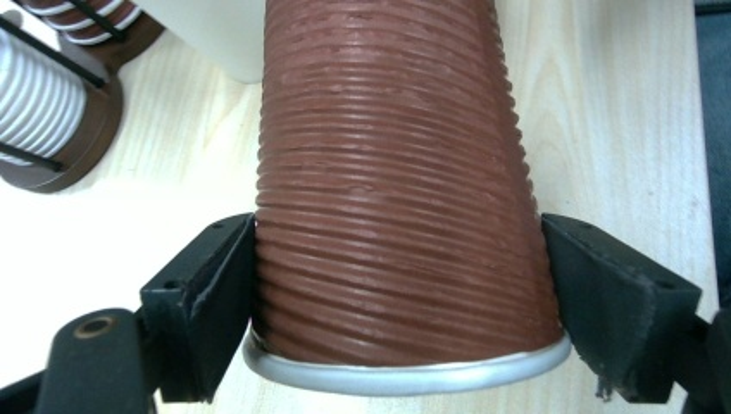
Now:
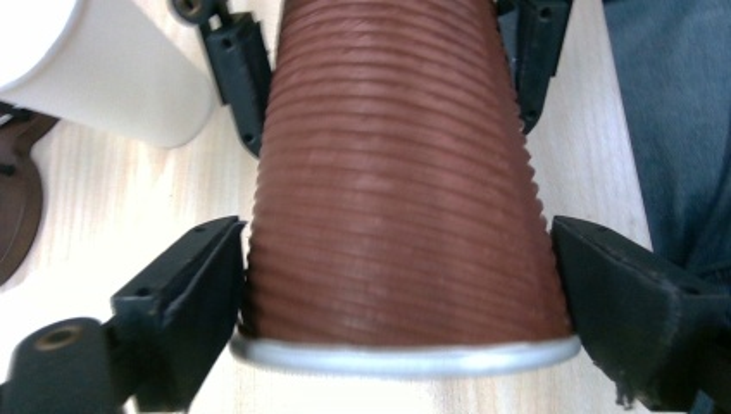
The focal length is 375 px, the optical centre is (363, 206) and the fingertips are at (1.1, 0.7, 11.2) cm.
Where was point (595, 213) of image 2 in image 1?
[658, 192]
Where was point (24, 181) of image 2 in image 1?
[109, 96]
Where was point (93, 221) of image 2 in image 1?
[165, 140]
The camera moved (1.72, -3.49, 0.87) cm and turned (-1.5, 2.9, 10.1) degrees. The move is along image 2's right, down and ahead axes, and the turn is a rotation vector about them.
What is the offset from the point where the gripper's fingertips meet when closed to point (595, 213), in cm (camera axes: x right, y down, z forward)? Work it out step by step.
Match in image 1: (658, 192)
Lens distortion: small
Without the rotation = (658, 192) rotated by (1.5, -2.9, -10.1) degrees = (622, 135)
Disparity in y = 135 - 213 = -78 px
Pixels from centre = 135 - 206 = -71 px
Depth = (focal length * move down - pixels from centre * move ahead) / disparity = (375 * (-3.49) - (-71) * 0.87) / (-78) = (-1308.75 - (-61.77)) / (-78) = -1246.98 / (-78) = 16.0 cm
Right of the camera = (x - centre x) * depth / focal length = (595 - 363) * 16.0 / 375 = 9.9 cm
Down from the camera = (y - centre y) * depth / focal length = (213 - 206) * 16.0 / 375 = 0.3 cm
Offset = (right, down, depth) - fingertips = (9.9, 0.3, 16.0) - (1.1, 0.7, 11.2) = (8.8, -0.4, 4.8) cm
Between the fingers? no
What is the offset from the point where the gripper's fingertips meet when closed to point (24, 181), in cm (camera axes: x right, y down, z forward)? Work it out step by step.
Match in image 1: (109, 96)
Lens distortion: small
Without the rotation = (109, 96) rotated by (1.5, -2.9, -10.1) degrees = (61, 131)
Disparity in y = 131 - 181 = -50 px
Pixels from centre = 131 - 206 = -75 px
Depth = (focal length * move down - pixels from centre * move ahead) / disparity = (375 * (-3.49) - (-75) * 0.87) / (-50) = (-1308.75 - (-65.25)) / (-50) = -1243.5 / (-50) = 24.9 cm
Right of the camera: about -22.8 cm
Down from the camera: about -1.6 cm
Offset = (right, down, depth) - fingertips = (-22.8, -1.6, 24.9) - (1.1, 0.7, 11.2) = (-23.9, -2.3, 13.7) cm
Between the fingers? no
